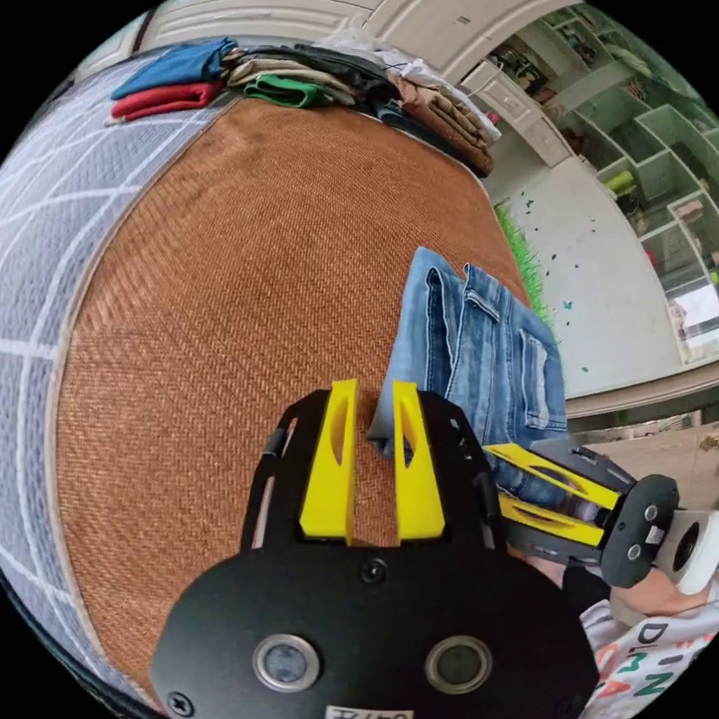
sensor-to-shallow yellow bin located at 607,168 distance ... not in view
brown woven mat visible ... YES
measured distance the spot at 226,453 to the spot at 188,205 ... 283 millimeters
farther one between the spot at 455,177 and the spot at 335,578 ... the spot at 455,177
